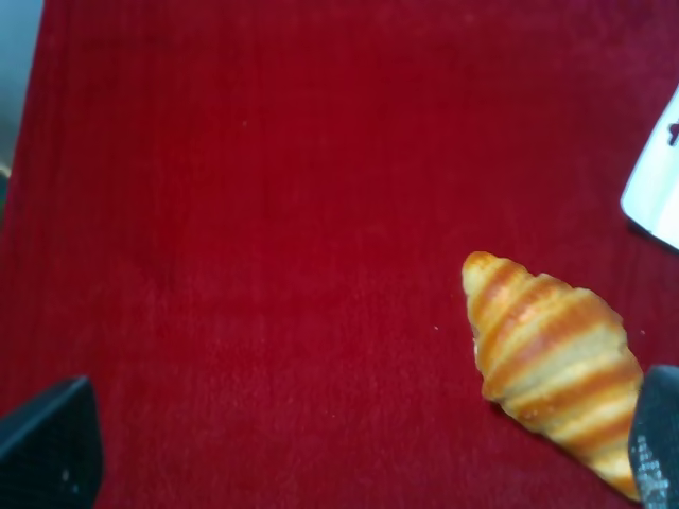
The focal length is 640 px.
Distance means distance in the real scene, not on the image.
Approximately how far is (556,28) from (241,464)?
1.195ft

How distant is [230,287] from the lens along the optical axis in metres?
0.40

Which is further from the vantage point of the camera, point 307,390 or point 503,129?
point 503,129

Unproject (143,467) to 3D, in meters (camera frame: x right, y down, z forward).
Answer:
(-0.111, 0.115, 0.356)

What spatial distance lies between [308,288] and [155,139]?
15.3cm

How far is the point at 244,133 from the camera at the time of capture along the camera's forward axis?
43.9cm

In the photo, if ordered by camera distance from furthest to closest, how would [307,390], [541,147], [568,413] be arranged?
1. [541,147]
2. [307,390]
3. [568,413]

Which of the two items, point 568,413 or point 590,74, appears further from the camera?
point 590,74

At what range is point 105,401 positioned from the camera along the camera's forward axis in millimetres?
371

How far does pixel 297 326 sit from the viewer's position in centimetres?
38.5

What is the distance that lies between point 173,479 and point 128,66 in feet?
0.94

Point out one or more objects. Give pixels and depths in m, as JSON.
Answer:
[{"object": "croissant", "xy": [552, 361], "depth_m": 0.324}]

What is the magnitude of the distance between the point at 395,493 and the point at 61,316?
22.3 cm

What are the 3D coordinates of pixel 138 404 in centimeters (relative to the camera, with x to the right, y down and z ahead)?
(-11.8, 8.3, 37.0)

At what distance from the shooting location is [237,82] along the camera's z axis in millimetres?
456

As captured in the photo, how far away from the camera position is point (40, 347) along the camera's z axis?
0.39 m

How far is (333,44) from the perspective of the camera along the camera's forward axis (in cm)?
46.7

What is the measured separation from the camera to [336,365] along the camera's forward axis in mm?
375
